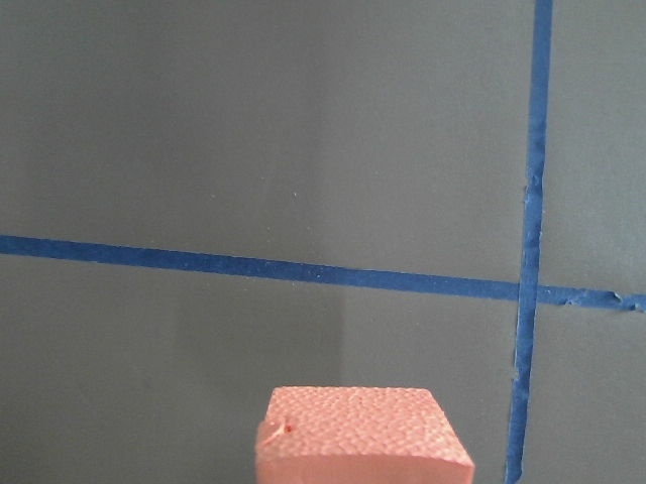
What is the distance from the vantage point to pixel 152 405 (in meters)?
0.270

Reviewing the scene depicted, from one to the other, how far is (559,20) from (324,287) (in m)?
0.215

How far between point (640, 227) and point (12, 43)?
1.281 ft

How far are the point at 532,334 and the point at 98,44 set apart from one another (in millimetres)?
308

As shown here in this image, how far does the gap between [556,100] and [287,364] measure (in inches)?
8.91

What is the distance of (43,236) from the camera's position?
270mm

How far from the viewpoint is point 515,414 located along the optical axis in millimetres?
277

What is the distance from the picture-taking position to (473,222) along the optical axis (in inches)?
11.03

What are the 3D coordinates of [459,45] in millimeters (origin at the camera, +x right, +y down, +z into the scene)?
(82, -119, 281)

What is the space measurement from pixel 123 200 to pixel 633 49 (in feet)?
1.051

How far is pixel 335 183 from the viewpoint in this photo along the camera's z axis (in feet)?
0.912

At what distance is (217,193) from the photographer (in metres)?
0.275

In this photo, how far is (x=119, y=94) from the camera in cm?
27.4

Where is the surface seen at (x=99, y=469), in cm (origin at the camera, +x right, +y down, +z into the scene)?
(-12.8, 12.9, 26.8)

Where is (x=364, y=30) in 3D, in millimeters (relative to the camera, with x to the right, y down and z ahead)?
(25, -127, 280)

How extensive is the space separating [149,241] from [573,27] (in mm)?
285

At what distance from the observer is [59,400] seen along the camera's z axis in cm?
26.8

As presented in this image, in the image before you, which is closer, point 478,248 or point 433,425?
point 433,425

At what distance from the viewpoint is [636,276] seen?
28.3cm

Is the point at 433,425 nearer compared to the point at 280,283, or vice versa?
the point at 433,425
